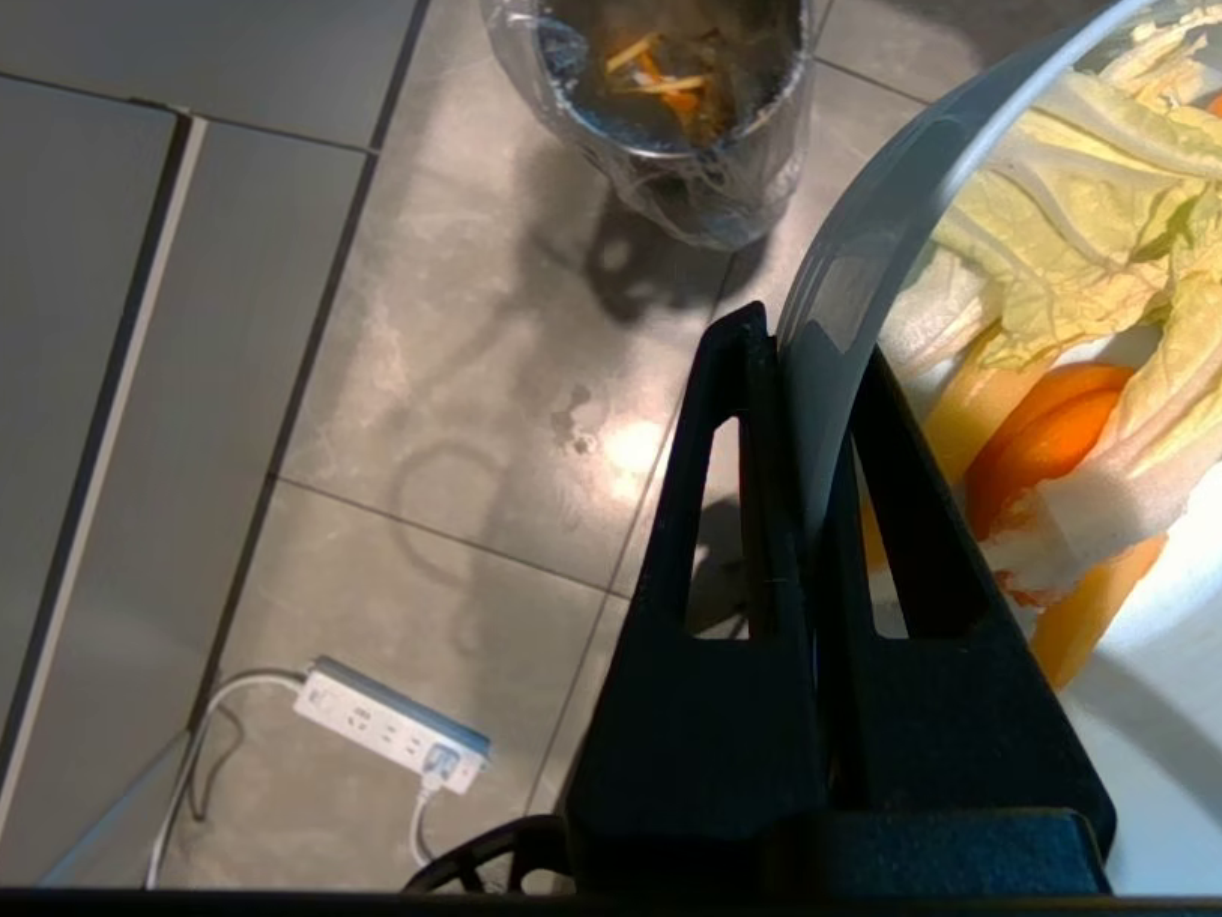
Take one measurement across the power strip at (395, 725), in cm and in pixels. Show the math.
Actual size ≈ 21.2 cm
Edges: (306, 681), (482, 769)
Size in pixels = √((482 − 306)² + (769 − 681)²) = 197 px
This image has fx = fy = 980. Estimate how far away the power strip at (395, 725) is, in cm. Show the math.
Distance from the camera = focal length × actual size / size in pixels = 980 × 21.2 / 197 = 105.5 cm
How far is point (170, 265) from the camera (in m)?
0.598
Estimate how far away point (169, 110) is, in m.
0.537
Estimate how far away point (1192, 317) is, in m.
0.115
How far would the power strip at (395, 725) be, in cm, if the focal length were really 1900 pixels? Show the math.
Distance from the camera = focal length × actual size / size in pixels = 1900 × 21.2 / 197 = 204.5 cm
